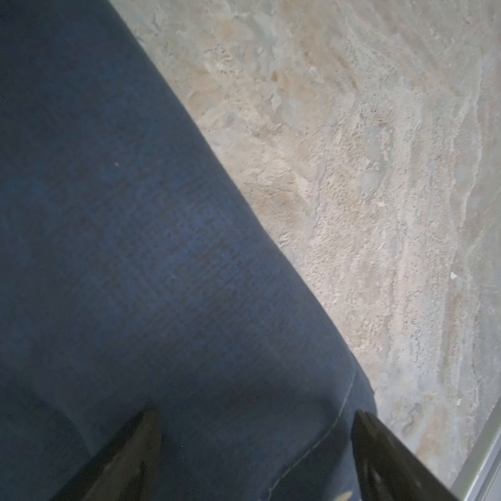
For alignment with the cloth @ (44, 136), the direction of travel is left.
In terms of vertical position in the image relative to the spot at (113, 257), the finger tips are further down.
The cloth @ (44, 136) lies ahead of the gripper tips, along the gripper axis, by 3.9 centimeters.
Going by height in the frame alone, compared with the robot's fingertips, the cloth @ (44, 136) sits higher.
